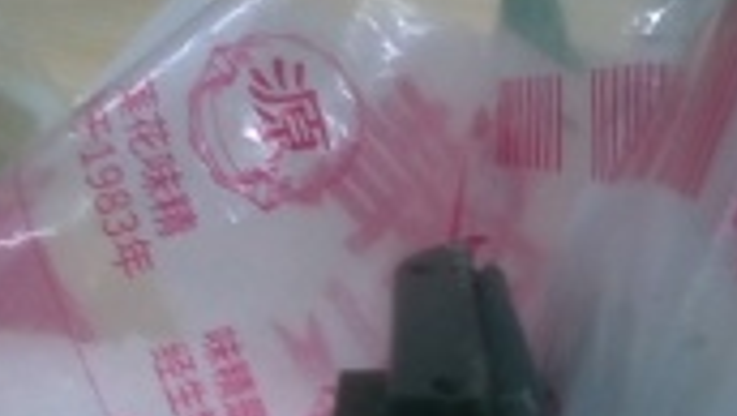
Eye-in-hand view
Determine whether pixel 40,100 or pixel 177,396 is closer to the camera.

pixel 177,396

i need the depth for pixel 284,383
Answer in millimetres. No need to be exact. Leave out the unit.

152

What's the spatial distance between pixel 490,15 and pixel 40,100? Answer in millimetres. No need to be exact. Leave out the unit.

99

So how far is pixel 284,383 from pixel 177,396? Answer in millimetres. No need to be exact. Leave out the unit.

18

